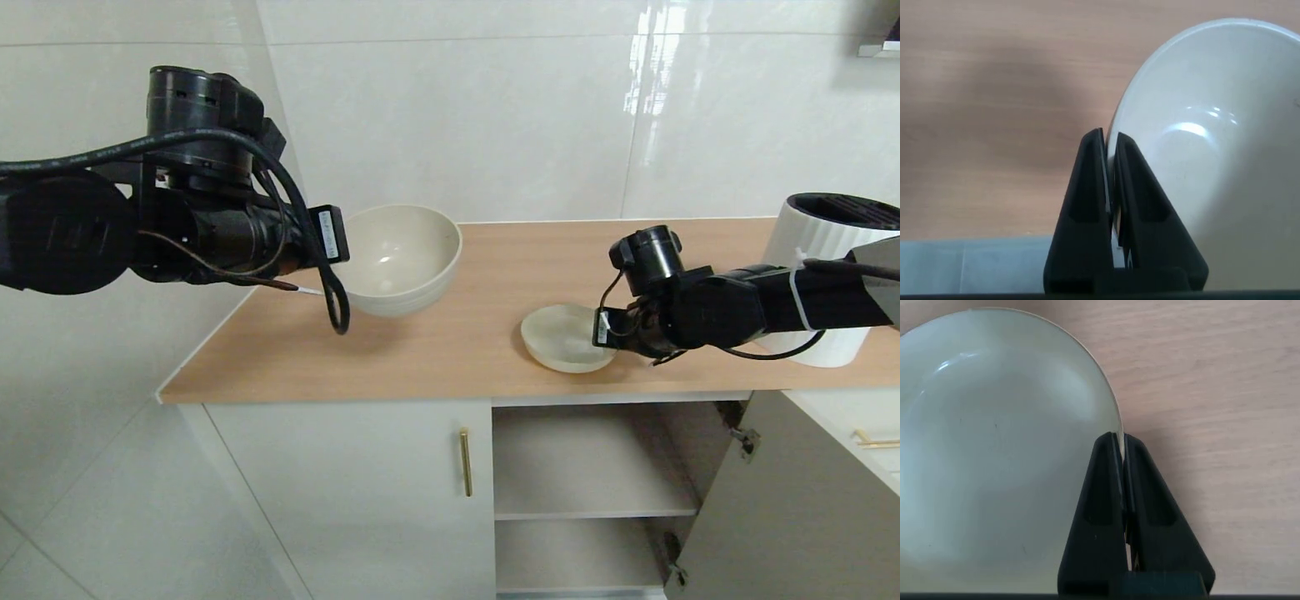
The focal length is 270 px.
Q: Does the surface at [1095, 48] or the bowl at [1238, 150] sit farther from the camera?
a: the surface at [1095, 48]
b: the bowl at [1238, 150]
A: a
Q: Is the surface at [1118, 54] farther from the camera than the surface at [1266, 161], or is it the other way around?
a: the surface at [1118, 54]
b: the surface at [1266, 161]
A: a
Q: How far away from the viewer does the surface at [1047, 135] sit?
a: 326 millimeters
b: 477 millimeters
A: a
Q: Camera-to-surface at [992, 170] range?
a: 165 millimeters
b: 297 millimeters
A: b
